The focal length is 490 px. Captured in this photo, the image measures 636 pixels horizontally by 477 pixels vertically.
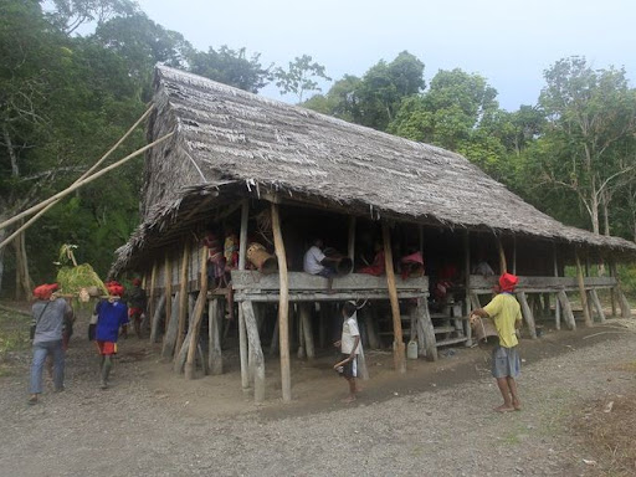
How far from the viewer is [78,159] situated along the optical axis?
1534cm

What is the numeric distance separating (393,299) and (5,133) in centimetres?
1356

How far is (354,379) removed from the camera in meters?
6.28

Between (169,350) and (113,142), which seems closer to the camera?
(169,350)

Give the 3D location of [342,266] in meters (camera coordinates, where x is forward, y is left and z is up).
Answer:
(7.42, -0.37, -0.43)

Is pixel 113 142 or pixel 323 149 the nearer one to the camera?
pixel 323 149

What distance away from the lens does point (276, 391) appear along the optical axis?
6.78 metres

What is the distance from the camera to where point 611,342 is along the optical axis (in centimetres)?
1013

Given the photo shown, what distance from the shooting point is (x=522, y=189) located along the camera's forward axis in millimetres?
23255

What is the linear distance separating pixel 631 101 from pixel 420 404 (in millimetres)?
18585

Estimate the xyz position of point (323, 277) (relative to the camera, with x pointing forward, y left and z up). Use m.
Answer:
(7.13, -0.09, -0.57)

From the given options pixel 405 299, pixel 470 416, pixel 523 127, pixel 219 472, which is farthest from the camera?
pixel 523 127

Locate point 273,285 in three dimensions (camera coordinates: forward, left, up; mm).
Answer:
(6706, 594, -635)

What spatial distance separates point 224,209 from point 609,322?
11.0 meters

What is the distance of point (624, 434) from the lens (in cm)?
447

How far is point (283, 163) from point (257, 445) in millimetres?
4496

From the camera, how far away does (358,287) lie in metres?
7.51

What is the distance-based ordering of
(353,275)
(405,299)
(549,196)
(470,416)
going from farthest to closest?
(549,196) > (405,299) > (353,275) > (470,416)

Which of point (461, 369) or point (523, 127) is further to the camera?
point (523, 127)

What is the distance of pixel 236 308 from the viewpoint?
10.2 m

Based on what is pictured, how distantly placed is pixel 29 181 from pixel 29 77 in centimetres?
345

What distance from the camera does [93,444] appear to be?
535 centimetres

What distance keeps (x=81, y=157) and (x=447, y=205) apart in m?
11.6
